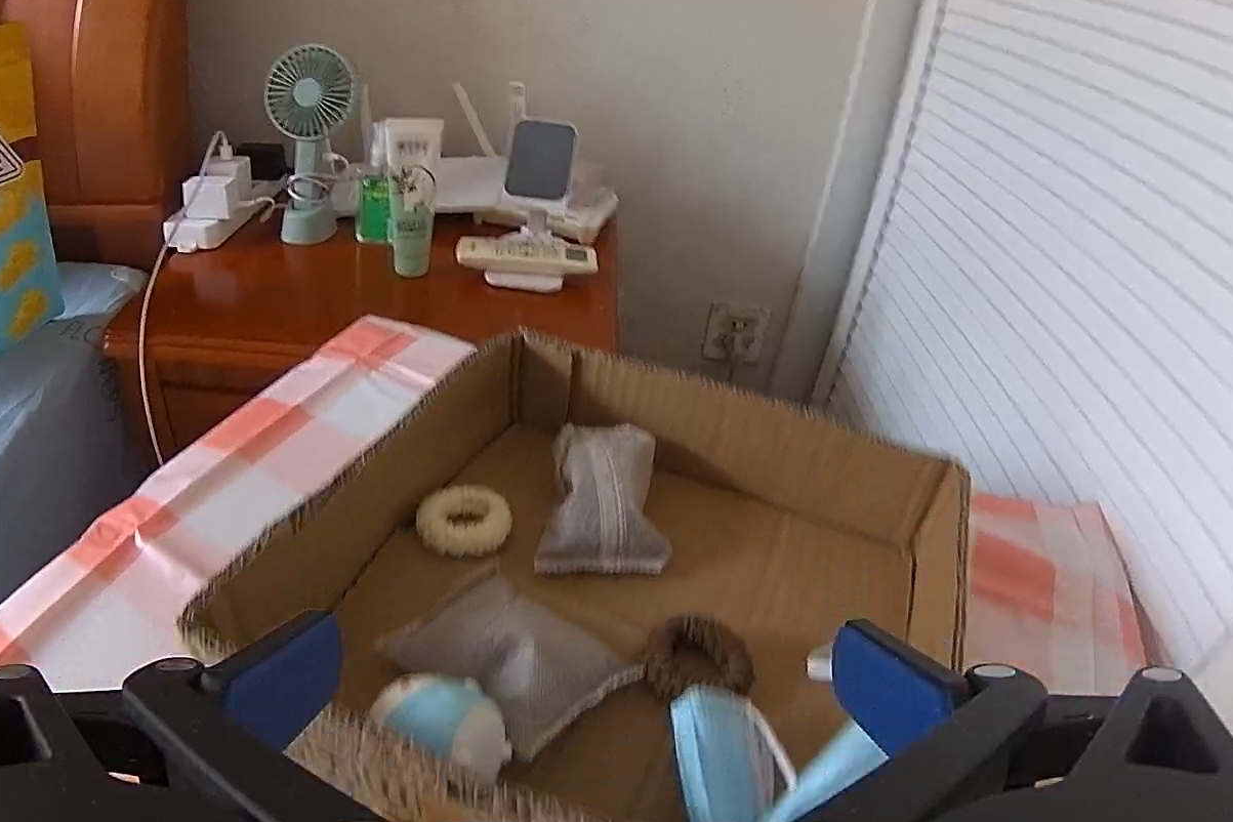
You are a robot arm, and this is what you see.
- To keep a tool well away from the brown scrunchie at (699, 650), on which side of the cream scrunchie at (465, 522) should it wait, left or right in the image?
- Left
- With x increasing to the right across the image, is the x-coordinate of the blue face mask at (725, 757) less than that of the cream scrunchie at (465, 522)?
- No
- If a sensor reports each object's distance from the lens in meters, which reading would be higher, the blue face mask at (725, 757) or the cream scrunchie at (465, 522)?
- The cream scrunchie
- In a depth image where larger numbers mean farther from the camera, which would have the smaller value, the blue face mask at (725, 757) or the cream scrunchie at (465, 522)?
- The blue face mask
